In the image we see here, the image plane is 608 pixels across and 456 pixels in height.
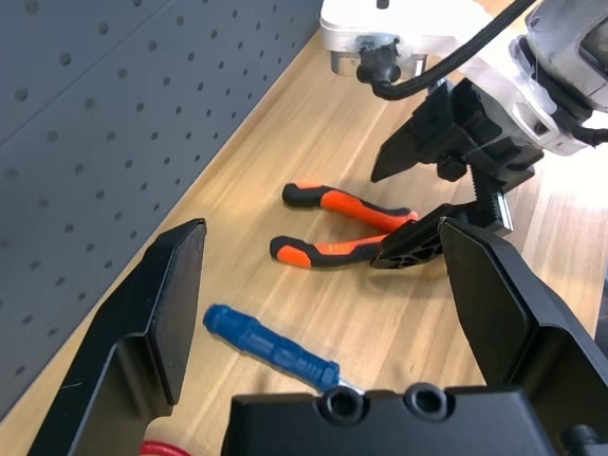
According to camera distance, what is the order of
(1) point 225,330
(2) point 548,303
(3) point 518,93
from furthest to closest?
(1) point 225,330
(3) point 518,93
(2) point 548,303

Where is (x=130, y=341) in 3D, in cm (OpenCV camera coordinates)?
(-3.2, 2.1, 7.8)

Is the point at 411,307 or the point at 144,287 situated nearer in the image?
the point at 144,287

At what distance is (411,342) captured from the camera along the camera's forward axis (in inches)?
10.23

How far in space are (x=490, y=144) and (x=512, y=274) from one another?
0.487ft

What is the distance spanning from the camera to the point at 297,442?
5.6 cm

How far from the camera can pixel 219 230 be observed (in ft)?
1.018

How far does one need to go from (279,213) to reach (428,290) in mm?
120

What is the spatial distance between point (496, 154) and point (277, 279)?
15.8 cm

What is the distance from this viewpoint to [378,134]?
0.351 m

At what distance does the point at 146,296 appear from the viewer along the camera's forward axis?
0.284ft

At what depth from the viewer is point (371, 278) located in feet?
0.932

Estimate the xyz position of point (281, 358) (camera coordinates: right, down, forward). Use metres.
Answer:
(-0.013, 0.078, 0.251)

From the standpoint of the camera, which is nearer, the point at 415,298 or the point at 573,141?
the point at 573,141

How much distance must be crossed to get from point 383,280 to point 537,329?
7.98 inches

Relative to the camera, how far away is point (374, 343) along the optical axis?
26.1 cm

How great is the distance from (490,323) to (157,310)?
7.6 cm

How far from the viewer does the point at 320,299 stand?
0.279 meters

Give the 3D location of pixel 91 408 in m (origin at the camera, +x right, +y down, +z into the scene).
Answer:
(-0.033, 0.028, 0.066)

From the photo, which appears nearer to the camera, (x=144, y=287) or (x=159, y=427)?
(x=144, y=287)

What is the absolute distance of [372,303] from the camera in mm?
275

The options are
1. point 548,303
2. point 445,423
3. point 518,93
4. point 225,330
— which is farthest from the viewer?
point 225,330
